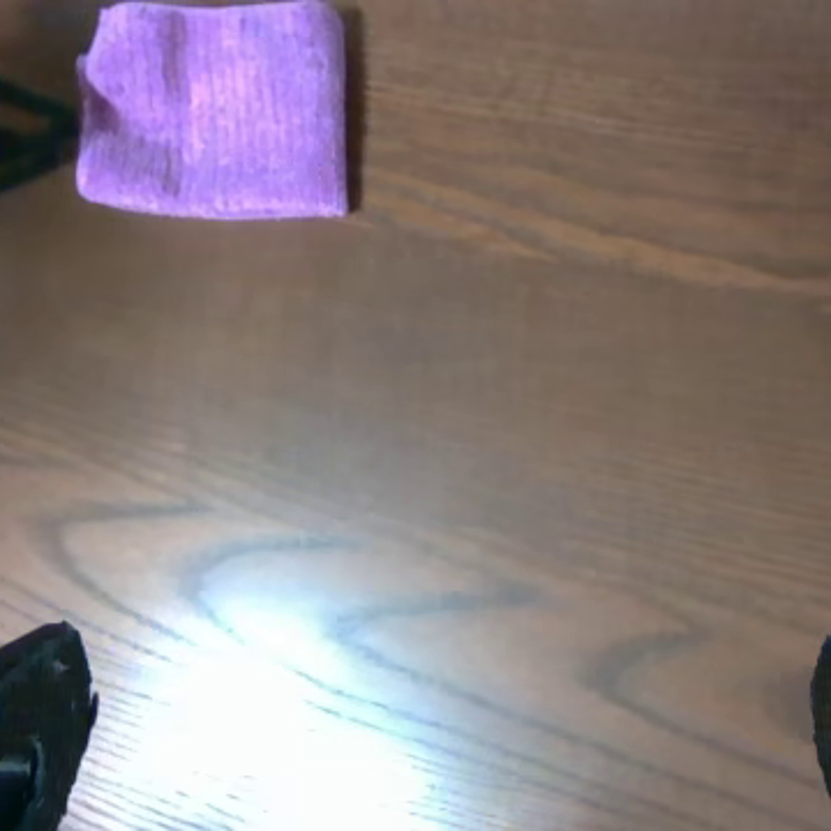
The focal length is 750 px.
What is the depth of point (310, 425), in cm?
43.0
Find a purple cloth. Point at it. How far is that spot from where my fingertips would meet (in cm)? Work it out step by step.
Where the fingertips would meet: pixel (439, 687), depth ≈ 9.5 cm
Purple cloth: pixel (208, 81), depth ≈ 42.1 cm
Forward = object depth − fingertip depth = 42.1 − 9.5 = 32.6 cm
Right of the fingertips ≈ -13.1 cm
Down from the fingertips ≈ -22.2 cm
Straight-line distance = √(forward² + right² + down²) = √(32.6² + (-13.1)² + (-22.2)²) = 41.6 cm
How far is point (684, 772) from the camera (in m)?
0.375
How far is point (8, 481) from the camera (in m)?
0.459
